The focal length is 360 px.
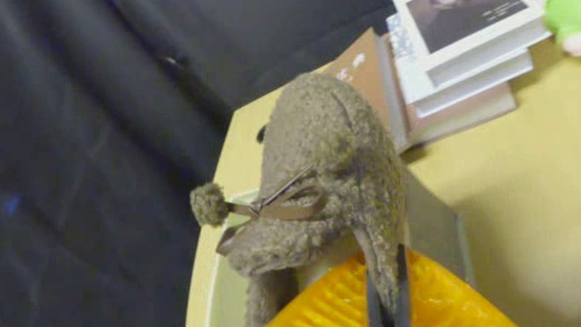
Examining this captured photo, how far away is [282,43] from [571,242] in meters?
0.802

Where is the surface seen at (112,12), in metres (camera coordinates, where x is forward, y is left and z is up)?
(0.782, 0.492, 0.403)

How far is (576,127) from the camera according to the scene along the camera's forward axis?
12.63 inches

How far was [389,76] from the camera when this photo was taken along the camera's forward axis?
0.471 metres

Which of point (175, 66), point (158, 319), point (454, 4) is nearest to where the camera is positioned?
point (454, 4)

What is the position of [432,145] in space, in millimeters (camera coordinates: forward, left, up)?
(450, -185, 25)

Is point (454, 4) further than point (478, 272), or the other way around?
point (454, 4)

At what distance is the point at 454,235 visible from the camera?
34.0 cm

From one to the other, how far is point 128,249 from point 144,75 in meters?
0.472

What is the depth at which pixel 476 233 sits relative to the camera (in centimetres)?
35.5

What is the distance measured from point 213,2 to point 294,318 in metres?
0.872

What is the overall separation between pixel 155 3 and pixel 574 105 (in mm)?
938

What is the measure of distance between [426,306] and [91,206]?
2.602ft

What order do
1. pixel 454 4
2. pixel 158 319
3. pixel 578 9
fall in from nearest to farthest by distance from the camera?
pixel 578 9
pixel 454 4
pixel 158 319

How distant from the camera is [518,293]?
0.950 ft

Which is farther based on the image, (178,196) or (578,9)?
(178,196)

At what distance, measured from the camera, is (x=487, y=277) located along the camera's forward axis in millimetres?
321

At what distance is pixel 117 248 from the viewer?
741mm

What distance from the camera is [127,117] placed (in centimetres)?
83.8

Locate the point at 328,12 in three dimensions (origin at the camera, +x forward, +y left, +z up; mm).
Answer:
(777, -75, 401)

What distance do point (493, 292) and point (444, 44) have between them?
32.8cm

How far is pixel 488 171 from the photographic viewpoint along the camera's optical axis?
1.246 ft

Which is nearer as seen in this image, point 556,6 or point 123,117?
point 556,6
